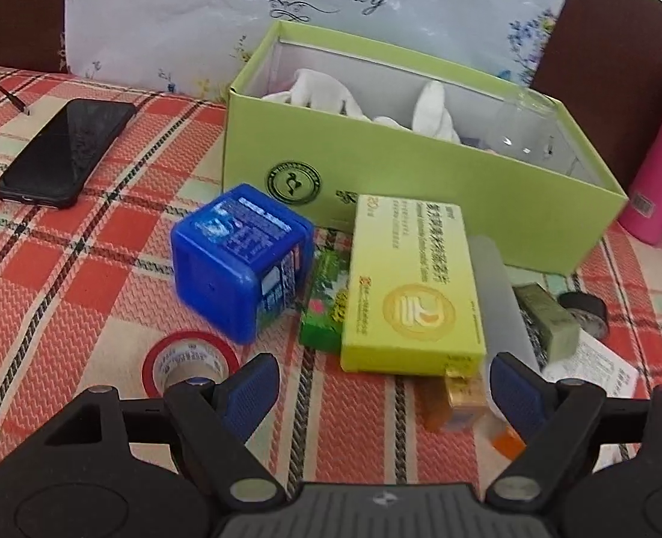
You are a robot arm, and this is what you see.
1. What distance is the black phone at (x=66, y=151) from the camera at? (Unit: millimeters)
Its depth is about 293 mm.
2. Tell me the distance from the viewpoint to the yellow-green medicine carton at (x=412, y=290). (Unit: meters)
That's 0.220 m.
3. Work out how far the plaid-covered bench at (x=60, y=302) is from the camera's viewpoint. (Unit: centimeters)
21.9 cm or so.
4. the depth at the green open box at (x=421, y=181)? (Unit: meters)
Roughly 0.269 m from the viewpoint.
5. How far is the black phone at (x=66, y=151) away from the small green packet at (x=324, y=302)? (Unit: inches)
Looks like 9.2 in.
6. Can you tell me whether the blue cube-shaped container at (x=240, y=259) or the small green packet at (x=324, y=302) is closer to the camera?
It looks like the blue cube-shaped container is nearer.
